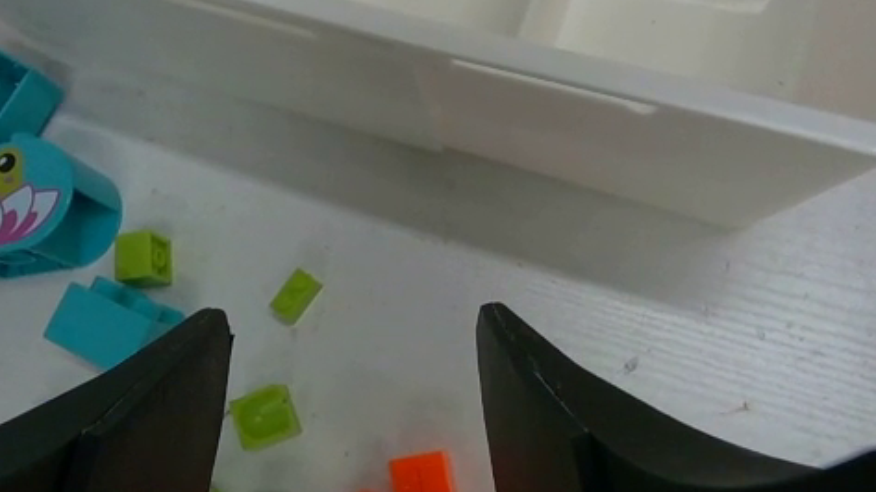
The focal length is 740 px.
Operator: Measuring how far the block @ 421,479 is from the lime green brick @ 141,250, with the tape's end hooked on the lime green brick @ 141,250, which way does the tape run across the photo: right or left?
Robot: right
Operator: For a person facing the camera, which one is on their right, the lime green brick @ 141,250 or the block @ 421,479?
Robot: the lime green brick
